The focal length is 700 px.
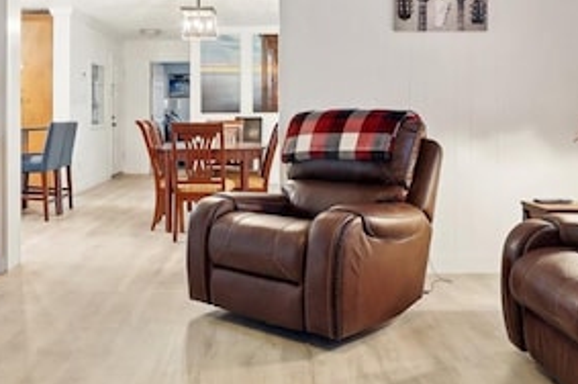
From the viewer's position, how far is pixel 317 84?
449 cm

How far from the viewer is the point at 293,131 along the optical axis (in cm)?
395

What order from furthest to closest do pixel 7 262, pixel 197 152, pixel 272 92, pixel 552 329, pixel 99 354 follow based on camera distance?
1. pixel 272 92
2. pixel 197 152
3. pixel 7 262
4. pixel 99 354
5. pixel 552 329

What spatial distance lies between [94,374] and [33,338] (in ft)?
2.01

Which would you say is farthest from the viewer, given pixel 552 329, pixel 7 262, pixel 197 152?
pixel 197 152

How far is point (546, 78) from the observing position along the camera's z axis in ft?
14.9

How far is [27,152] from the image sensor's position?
25.8 feet

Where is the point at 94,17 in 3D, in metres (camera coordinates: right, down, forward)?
(-2.59, -2.32, 9.06)

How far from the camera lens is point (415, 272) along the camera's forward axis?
3.43m

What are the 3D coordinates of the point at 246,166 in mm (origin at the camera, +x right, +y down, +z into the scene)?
(-365, -224, 5868)

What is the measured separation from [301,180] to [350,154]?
355mm

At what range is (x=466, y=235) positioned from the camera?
4630 mm

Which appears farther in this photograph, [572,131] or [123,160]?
[123,160]

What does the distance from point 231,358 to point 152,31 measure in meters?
8.45

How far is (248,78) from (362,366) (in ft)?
23.9

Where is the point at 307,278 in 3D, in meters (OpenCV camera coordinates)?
(0.07, 0.36, 3.05)

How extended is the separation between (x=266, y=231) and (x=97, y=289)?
1.44m

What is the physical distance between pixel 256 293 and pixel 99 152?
7.22 metres

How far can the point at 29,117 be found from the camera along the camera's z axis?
851 centimetres

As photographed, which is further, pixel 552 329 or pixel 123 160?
pixel 123 160

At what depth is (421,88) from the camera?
4.51 meters

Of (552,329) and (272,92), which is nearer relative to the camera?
(552,329)

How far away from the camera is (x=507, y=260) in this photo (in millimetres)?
2910
